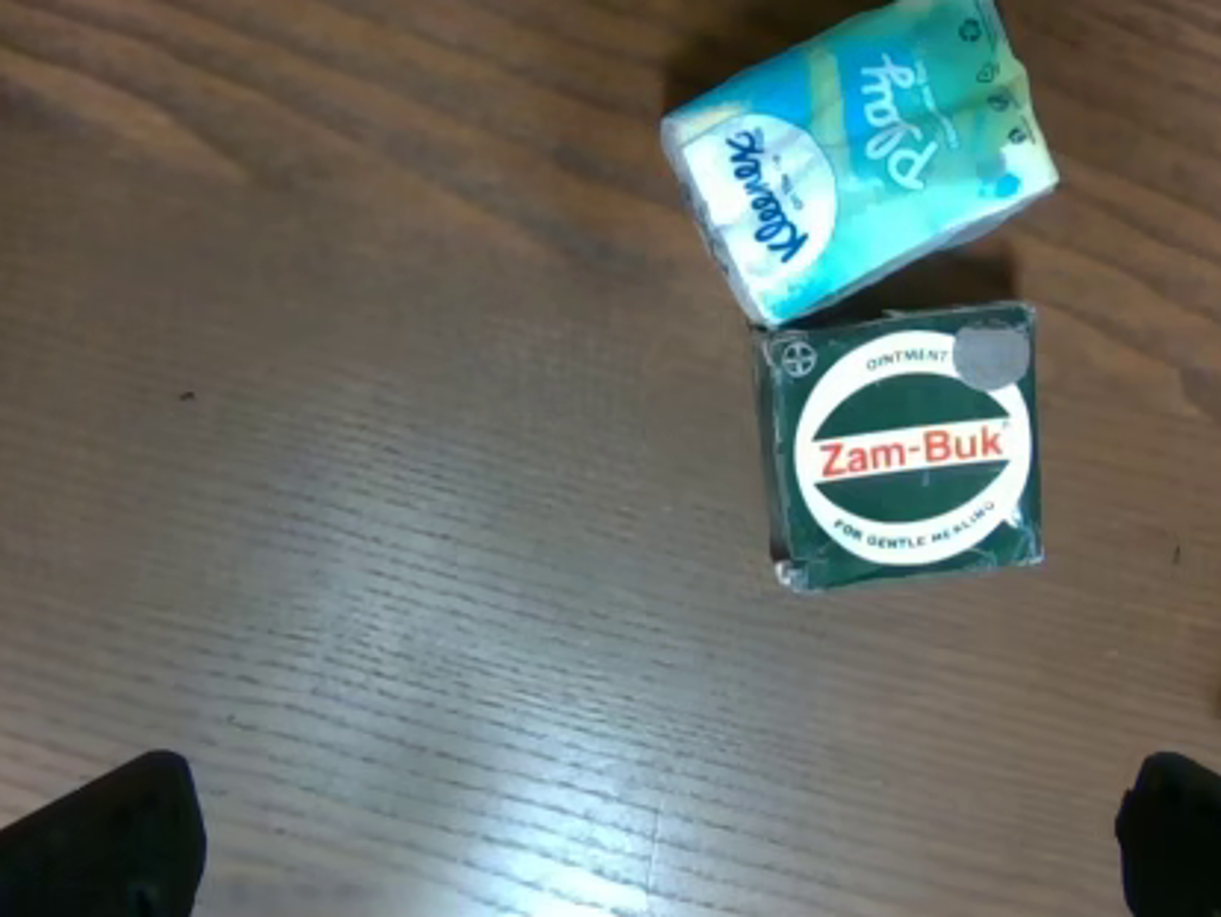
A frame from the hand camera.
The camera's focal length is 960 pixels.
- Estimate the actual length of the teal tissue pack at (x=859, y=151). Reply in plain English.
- 8 cm, roughly.
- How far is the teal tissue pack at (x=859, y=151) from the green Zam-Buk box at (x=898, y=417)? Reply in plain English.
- I'd say 6 cm.
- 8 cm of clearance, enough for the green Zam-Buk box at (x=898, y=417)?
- Yep.
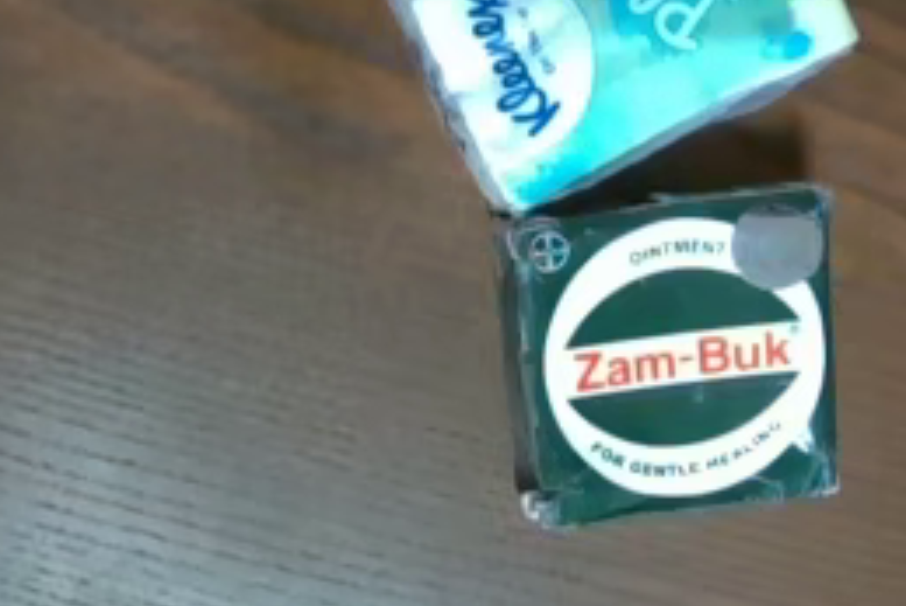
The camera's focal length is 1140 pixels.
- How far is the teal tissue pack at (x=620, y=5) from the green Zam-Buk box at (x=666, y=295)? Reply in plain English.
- I'd say 6 cm.
